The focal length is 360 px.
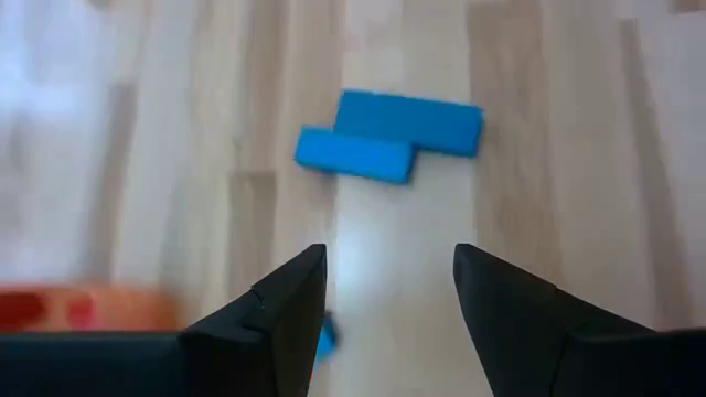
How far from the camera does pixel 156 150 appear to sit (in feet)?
0.909

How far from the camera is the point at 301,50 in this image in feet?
0.873

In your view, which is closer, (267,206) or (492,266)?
(492,266)

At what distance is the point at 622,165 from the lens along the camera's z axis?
0.668 feet

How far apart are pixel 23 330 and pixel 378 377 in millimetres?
269

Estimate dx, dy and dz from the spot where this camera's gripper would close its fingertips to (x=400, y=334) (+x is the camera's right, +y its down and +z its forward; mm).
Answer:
(17, 60, 102)

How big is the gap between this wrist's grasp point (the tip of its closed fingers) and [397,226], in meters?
0.117

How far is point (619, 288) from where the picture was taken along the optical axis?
19.2 centimetres

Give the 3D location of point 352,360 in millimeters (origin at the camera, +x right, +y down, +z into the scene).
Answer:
(-2, 96, 215)

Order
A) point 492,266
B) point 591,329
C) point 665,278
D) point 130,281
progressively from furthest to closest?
point 130,281 > point 665,278 > point 492,266 > point 591,329

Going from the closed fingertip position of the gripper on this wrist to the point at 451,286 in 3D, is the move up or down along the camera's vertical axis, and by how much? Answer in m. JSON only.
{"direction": "down", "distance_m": 0.031}

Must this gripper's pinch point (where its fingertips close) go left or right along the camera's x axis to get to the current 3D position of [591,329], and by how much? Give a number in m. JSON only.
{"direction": "right", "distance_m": 0.029}

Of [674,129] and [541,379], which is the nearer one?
[541,379]

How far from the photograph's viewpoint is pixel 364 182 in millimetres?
236

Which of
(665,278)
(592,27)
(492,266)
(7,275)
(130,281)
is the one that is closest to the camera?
(492,266)

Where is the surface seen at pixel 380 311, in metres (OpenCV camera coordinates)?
(0.015, 0.067, 0.217)

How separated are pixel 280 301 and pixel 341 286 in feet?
0.524

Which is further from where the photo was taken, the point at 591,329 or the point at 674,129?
the point at 674,129

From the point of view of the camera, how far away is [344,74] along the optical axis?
0.254m

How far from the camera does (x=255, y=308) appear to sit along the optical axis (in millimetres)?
66

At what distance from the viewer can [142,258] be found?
26.1cm

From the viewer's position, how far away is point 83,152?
293 millimetres

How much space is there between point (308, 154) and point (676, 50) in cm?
23.0

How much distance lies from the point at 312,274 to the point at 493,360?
4.5cm

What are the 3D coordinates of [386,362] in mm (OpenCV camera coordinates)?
(18, 95, 211)

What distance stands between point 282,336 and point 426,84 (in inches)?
8.38

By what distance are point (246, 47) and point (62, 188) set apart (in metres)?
0.190
